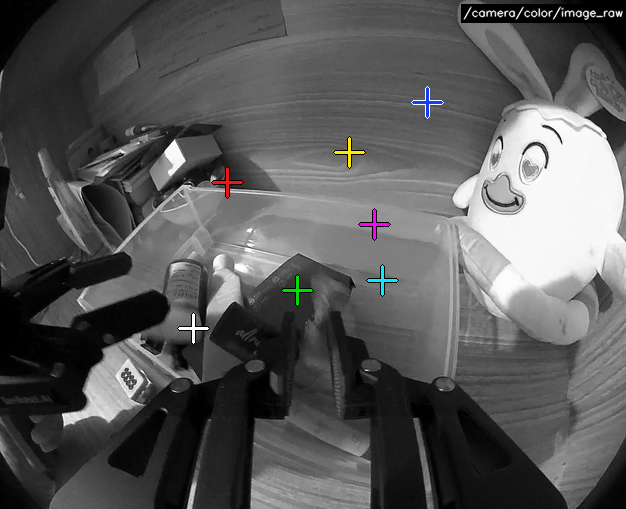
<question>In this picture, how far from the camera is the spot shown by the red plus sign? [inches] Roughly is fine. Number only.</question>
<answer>13</answer>
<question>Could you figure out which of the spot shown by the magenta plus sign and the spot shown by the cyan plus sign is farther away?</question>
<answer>spot shown by the cyan plus sign</answer>
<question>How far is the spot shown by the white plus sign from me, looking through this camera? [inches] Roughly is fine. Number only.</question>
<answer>6</answer>
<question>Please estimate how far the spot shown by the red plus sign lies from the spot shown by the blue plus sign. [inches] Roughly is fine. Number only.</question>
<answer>11</answer>
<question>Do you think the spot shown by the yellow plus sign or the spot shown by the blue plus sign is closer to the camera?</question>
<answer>spot shown by the blue plus sign</answer>
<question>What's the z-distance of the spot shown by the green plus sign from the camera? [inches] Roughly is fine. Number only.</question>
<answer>7</answer>
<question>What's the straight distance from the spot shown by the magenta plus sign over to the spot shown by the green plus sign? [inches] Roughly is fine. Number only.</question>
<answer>3</answer>
